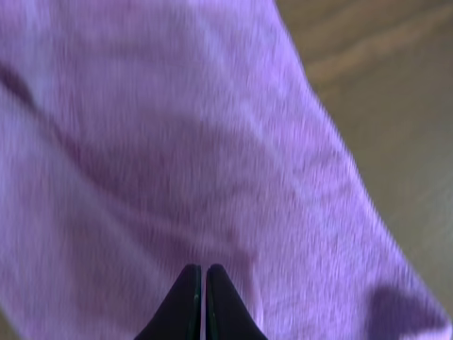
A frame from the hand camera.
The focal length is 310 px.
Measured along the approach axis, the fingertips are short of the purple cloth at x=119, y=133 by 3.4 in.
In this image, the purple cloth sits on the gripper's left.
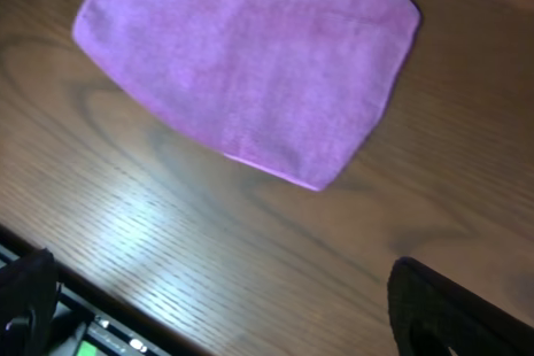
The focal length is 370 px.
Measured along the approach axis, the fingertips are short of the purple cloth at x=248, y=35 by 10.9 in.
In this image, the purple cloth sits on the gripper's right.
